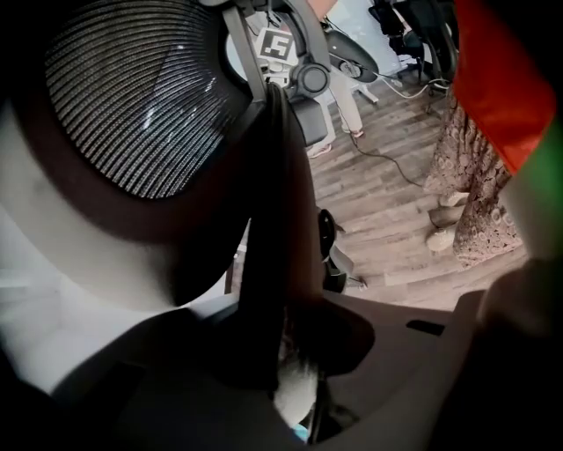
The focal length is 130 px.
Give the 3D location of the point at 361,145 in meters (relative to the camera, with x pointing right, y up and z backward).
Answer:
(0.746, 0.726, -1.003)

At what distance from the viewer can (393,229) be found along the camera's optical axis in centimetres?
70.1

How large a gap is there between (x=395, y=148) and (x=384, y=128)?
28.2 centimetres

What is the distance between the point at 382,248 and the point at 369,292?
286 mm

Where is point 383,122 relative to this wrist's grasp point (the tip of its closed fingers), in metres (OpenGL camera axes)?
(0.955, 1.013, -0.769)

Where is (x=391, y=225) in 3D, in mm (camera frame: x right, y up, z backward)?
(716, -8, -718)

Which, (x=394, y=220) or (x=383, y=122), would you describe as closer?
(x=394, y=220)

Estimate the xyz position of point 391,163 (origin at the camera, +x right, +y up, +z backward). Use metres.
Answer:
(0.850, 0.470, -0.788)

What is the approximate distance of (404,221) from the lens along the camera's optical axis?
0.664 meters

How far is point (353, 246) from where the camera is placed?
33.95 inches

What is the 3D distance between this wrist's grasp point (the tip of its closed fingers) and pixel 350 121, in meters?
1.494

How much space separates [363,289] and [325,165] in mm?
1157

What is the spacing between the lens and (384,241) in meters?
0.723

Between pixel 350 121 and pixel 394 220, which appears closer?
pixel 394 220

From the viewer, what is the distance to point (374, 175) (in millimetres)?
874

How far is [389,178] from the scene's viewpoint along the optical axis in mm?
787

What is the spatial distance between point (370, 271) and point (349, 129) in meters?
1.298

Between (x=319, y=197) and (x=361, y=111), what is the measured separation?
3.811 feet

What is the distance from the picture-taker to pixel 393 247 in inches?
26.61

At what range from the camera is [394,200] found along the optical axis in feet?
2.409

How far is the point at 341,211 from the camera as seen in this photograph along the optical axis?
0.998m

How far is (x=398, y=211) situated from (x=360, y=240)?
0.324m
